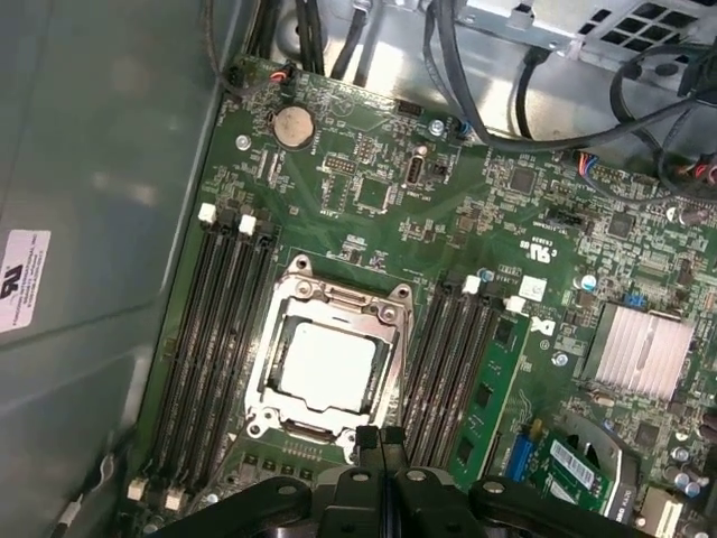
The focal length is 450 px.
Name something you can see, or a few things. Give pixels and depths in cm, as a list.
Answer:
- cpu (327, 368): 23.1 cm

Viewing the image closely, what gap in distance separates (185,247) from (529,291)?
0.605 feet

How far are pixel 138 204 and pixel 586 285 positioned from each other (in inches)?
8.57

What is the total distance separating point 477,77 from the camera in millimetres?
242

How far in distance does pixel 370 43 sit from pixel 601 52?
12.8 centimetres

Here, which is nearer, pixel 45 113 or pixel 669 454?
pixel 45 113

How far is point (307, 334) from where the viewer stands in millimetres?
230

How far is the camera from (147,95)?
0.164 metres

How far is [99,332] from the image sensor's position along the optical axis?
0.178 m

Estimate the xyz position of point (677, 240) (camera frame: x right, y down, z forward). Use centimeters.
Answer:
(17.4, -1.8, 23.8)

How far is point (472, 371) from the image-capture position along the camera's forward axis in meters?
0.235

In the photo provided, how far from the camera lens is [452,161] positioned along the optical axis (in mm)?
233

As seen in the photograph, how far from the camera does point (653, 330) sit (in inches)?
9.07

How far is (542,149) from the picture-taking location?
224 mm

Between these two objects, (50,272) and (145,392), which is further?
(145,392)

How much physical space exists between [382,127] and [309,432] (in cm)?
16.6

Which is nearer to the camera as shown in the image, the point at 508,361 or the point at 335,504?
the point at 335,504

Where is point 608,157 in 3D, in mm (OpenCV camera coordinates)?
(140, -65, 244)
